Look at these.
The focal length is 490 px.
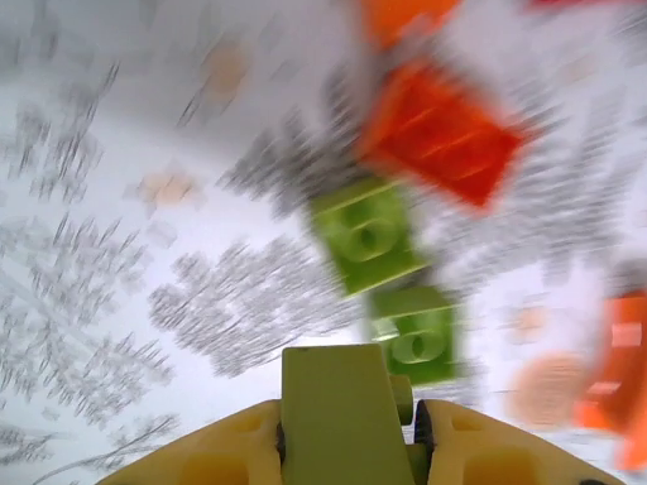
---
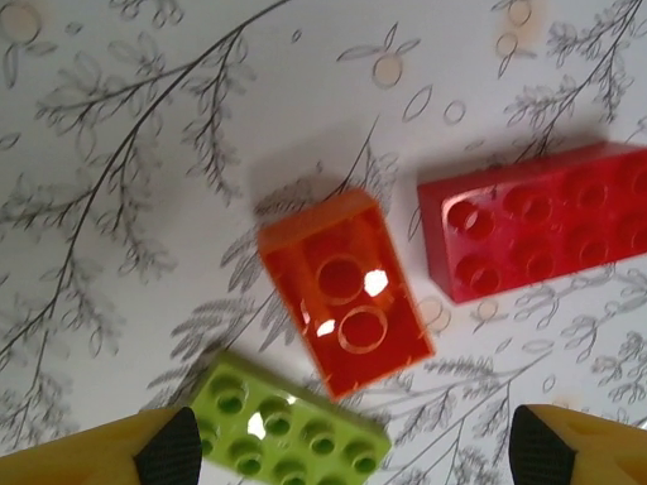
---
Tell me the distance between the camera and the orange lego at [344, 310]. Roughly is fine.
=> around 13 cm
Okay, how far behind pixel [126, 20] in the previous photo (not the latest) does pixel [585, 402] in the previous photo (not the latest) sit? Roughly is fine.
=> around 6 cm
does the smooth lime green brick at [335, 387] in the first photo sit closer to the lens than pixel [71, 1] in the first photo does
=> yes
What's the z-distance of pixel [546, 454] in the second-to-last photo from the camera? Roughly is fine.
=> around 7 cm
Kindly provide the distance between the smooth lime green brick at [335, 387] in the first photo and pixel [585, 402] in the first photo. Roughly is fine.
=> around 18 cm
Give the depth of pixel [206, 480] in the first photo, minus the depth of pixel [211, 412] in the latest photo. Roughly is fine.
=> -7 cm
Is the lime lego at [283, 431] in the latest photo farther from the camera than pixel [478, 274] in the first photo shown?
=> no
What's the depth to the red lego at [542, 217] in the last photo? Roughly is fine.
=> around 13 cm
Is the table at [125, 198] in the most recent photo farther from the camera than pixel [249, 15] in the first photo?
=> no
